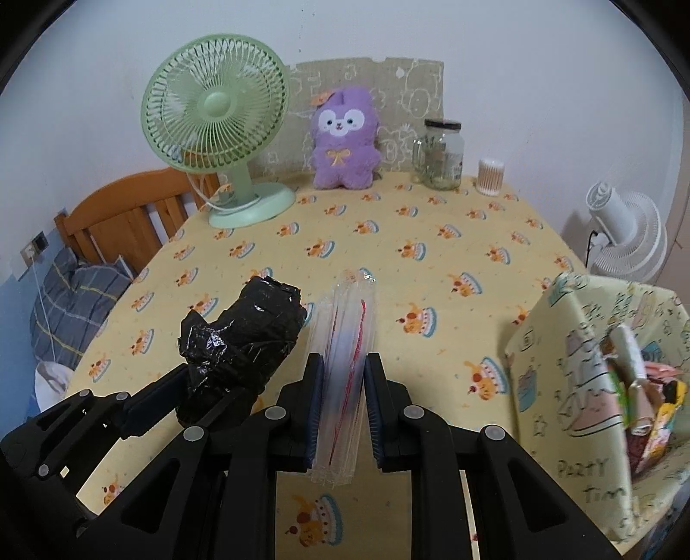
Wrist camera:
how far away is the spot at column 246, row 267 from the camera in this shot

0.324 m

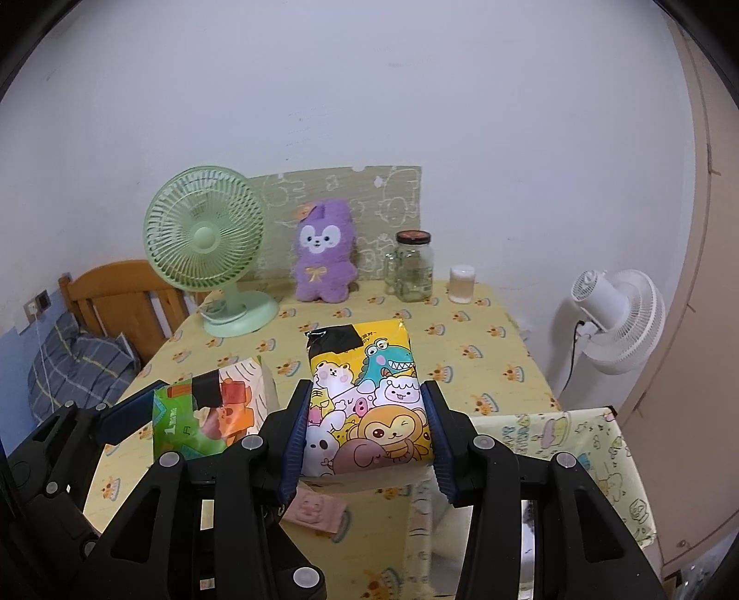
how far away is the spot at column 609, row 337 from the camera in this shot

0.512 m

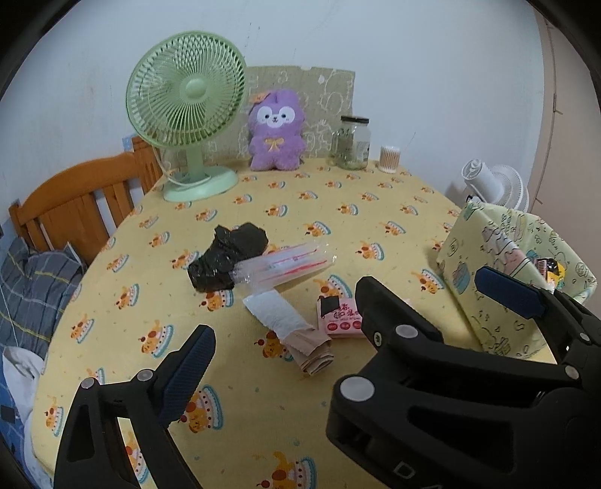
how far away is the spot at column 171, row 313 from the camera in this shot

0.199 m

